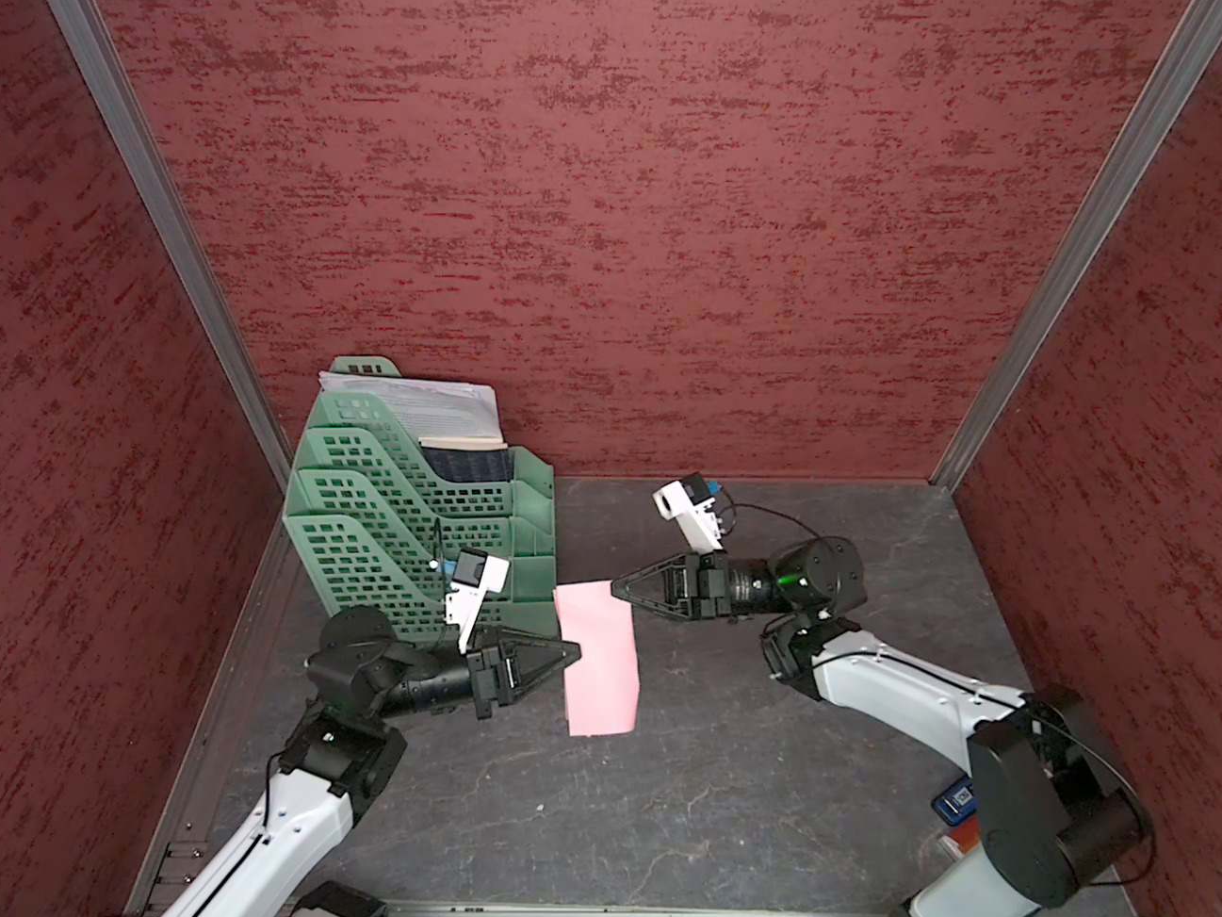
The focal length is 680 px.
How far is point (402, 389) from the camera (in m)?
0.944
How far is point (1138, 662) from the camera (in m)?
0.827
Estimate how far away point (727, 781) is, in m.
0.895
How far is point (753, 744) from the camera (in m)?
0.925
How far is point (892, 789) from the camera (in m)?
0.891
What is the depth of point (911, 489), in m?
1.229
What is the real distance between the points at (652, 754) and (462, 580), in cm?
44.2
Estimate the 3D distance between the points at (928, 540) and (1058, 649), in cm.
25.8
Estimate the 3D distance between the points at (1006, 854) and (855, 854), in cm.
38.9
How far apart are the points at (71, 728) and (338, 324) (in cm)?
62.9
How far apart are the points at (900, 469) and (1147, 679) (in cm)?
54.0
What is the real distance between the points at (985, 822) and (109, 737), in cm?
90.6
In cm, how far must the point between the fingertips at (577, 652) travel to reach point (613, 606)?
5.7
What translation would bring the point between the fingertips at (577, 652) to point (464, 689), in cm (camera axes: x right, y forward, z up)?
-9.7, -5.4, -2.3
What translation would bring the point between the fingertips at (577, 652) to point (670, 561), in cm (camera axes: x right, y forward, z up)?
9.0, 1.1, 8.6
